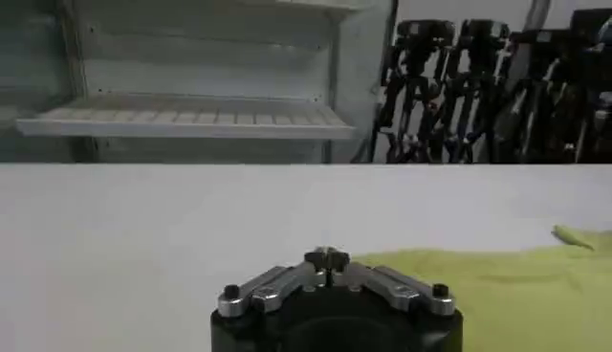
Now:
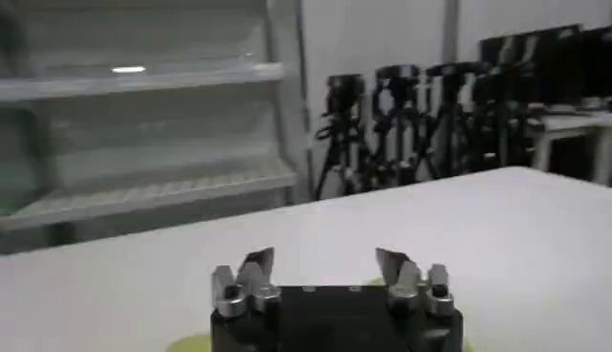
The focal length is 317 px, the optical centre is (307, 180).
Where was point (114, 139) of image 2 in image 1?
[148, 52]
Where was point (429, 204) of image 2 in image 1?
[551, 193]
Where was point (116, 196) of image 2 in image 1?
[146, 117]
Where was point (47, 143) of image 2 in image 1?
[74, 43]
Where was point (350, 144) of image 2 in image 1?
[414, 105]
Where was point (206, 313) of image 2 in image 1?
hidden
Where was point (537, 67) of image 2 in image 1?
out of view
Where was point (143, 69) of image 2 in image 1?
out of view
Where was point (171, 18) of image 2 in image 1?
out of view
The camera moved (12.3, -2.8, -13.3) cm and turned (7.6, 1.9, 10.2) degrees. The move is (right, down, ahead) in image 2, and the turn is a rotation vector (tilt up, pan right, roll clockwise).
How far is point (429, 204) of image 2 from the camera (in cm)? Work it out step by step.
In image 1: (551, 193)
Lens distortion: small
Corrected for the turn = (551, 193) rotated by (-7.6, -1.9, -10.2) degrees = (538, 193)
Parallax in x = 538 − 429 = 109 px
Pixels from centre = 538 − 307 = 231 px
Depth = (focal length × move right − pixels from centre × move ahead) / parallax = (317 × 12.3 − 231 × (-13.3)) / 109 = (3899.1 − (-3072.3)) / 109 = 6971.4 / 109 = 64.0 cm
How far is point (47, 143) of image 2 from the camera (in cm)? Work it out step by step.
In image 1: (74, 43)
Lens distortion: small
Corrected for the turn = (74, 43) rotated by (-7.6, -1.9, -10.2) degrees = (50, 130)
Parallax in y = 130 − 143 = -13 px
Pixels from centre = 130 − 180 = -50 px
Depth = (focal length × move down − pixels from centre × move ahead) / parallax = (317 × (-2.8) − (-50) × (-13.3)) / (-13) = (-887.6 − 665) / (-13) = -1552.6 / (-13) = 119.4 cm
